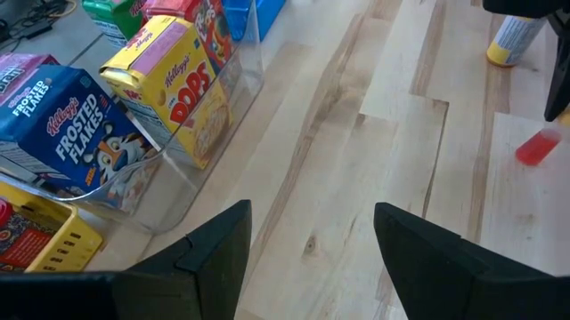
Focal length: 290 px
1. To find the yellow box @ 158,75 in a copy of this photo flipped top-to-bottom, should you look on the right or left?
left
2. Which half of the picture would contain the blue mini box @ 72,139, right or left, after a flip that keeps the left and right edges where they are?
left
